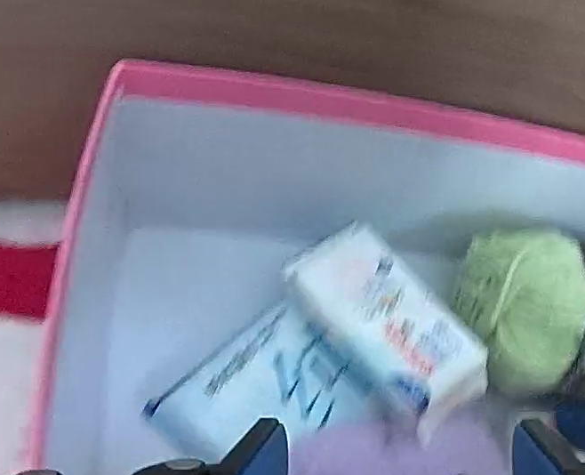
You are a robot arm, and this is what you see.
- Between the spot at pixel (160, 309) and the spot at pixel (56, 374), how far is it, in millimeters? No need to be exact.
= 121
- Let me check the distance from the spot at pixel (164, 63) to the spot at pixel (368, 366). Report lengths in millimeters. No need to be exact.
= 138
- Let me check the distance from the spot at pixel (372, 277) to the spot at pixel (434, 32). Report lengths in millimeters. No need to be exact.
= 101
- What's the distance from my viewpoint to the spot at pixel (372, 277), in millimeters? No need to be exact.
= 269
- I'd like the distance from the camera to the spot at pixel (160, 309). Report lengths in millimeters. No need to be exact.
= 297
